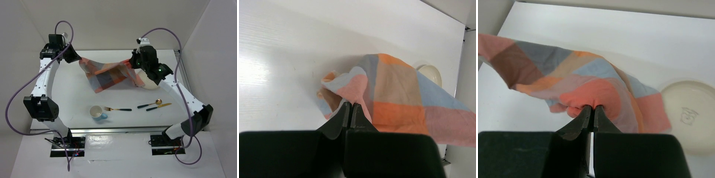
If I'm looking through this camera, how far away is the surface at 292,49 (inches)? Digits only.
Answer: 13.7
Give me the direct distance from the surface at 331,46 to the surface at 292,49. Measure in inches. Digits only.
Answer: 3.8
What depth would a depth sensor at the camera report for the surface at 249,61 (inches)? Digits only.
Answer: 12.3
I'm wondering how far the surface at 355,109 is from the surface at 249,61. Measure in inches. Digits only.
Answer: 12.2
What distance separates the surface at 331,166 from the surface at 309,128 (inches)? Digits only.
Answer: 14.3
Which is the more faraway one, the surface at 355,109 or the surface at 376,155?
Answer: surface at 355,109
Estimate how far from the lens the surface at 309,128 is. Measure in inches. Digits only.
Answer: 15.5
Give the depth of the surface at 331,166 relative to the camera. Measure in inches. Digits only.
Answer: 2.4
